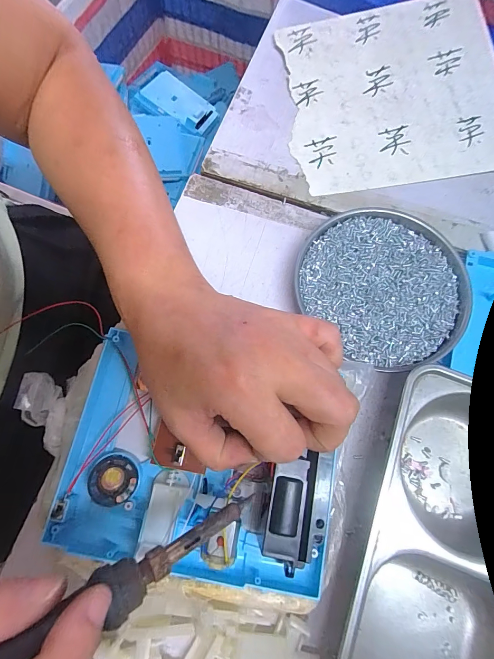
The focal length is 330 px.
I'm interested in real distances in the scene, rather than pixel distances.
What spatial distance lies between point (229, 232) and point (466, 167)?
232mm

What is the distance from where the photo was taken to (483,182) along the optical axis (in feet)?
1.019

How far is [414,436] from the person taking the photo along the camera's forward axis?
0.247 m

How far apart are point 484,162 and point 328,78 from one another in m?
0.174

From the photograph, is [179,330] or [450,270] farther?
[450,270]

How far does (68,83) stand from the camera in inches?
8.73

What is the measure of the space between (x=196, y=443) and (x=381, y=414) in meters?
0.152

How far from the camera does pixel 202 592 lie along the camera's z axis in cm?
18.7

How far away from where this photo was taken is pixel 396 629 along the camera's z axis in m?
0.216

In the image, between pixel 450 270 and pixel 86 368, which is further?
pixel 450 270

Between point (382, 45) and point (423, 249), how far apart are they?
0.786ft

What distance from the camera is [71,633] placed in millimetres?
113

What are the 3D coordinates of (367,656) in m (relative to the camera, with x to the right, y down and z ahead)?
(0.078, 0.210, 0.213)

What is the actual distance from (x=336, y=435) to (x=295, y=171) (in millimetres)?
252

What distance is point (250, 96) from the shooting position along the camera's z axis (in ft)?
1.101

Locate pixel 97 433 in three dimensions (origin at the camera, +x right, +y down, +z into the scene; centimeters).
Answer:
(-9.8, 6.8, 21.7)

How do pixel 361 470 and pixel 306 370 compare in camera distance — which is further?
pixel 361 470

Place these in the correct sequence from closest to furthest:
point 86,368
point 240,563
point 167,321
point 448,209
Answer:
1. point 167,321
2. point 240,563
3. point 86,368
4. point 448,209

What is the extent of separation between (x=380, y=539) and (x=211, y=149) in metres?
0.339

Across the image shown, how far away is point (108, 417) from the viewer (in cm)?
22.1

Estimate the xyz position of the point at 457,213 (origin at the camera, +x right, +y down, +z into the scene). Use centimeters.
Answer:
(19.2, -10.6, 30.0)

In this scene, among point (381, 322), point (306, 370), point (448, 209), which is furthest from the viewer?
point (448, 209)

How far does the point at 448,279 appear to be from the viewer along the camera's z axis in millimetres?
269
